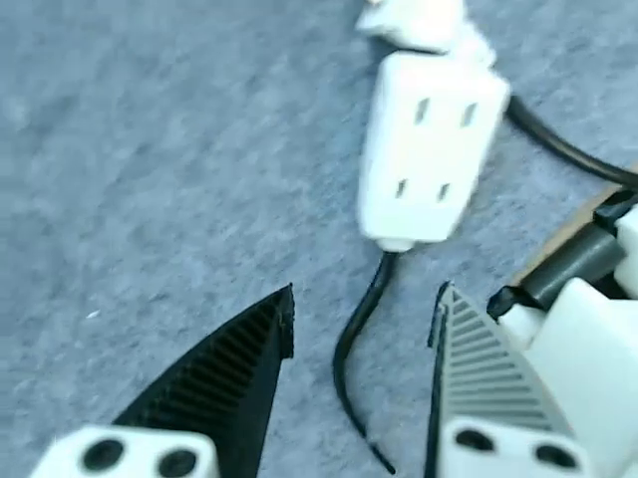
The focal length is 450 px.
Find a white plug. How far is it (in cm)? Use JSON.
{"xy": [437, 105], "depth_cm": 12.0}
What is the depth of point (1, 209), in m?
0.135
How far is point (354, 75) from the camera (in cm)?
13.0
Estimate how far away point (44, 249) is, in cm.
14.2
